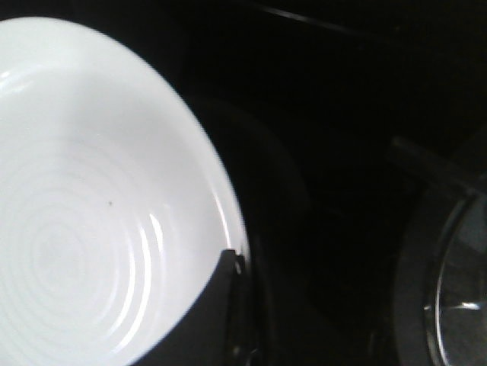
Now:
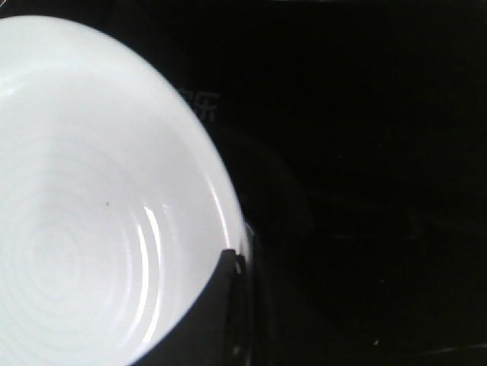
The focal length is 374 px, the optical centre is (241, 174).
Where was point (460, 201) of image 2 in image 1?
out of view
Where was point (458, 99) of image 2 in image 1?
out of view
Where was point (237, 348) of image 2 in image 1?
on the gripper
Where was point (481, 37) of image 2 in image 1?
[380, 345]
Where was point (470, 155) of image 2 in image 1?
out of view
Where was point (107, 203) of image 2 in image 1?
moved
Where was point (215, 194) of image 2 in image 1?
moved
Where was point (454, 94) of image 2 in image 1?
out of view
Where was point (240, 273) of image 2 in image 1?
on the gripper
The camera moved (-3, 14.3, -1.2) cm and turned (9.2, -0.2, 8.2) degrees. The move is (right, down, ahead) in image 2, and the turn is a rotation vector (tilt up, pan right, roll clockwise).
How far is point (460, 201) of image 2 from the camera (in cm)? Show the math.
In image 1: out of view, so can't triangulate
Estimated depth: about 15.1 cm
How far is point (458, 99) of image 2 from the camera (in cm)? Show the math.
In image 1: out of view, so can't triangulate
Estimated depth: about 15.6 cm
